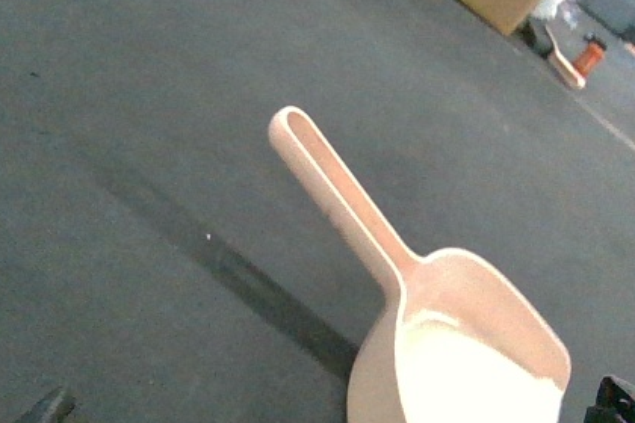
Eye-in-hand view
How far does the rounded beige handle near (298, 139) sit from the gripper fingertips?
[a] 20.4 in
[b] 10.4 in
b
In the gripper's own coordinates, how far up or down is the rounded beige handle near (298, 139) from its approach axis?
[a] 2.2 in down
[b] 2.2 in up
a
